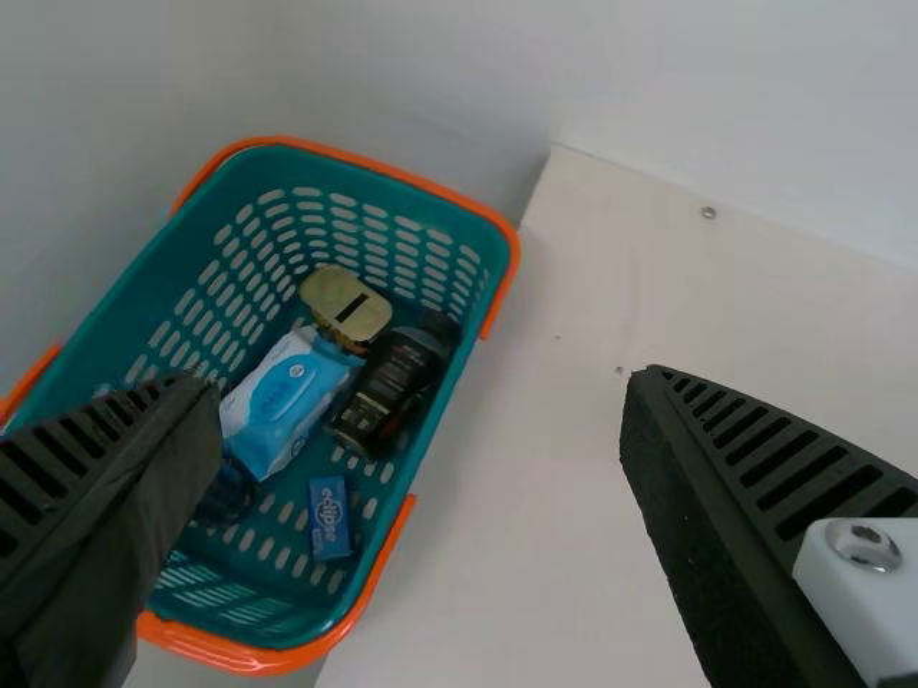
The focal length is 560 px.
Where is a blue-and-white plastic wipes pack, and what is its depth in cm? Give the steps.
Position in the image: (268, 414)
Endpoints: (233, 455), (335, 347)
Apparent span = √((335 − 233)² + (455 − 347)²) = 149 px
Physical span ≈ 14.1 cm
Depth = focal length × physical span ÷ apparent span = 560 × 14.1 ÷ 149 = 53.0 cm
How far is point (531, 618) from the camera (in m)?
0.386
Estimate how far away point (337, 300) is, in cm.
58.5
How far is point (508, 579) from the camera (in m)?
0.396
